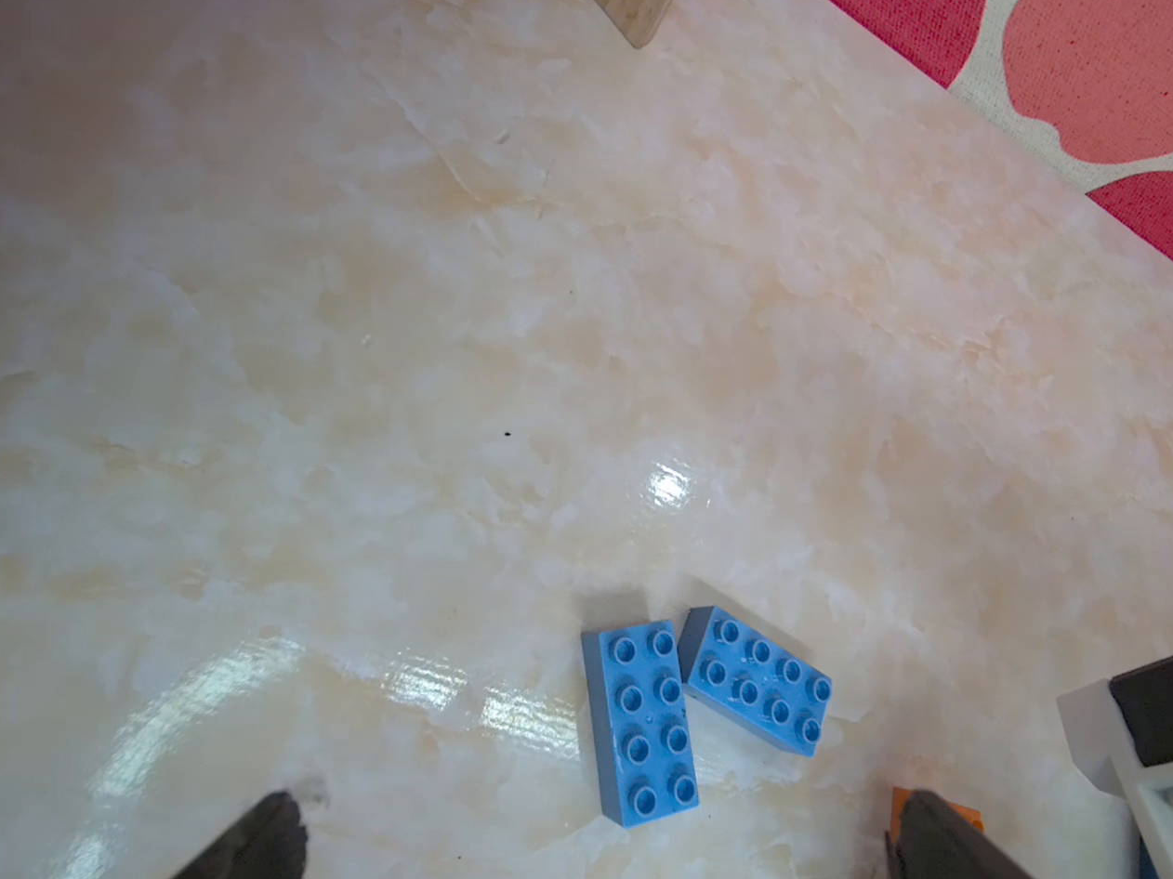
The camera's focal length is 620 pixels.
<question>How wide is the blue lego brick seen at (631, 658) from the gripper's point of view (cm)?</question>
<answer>3.5</answer>
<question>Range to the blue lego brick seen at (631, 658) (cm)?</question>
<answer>23.3</answer>
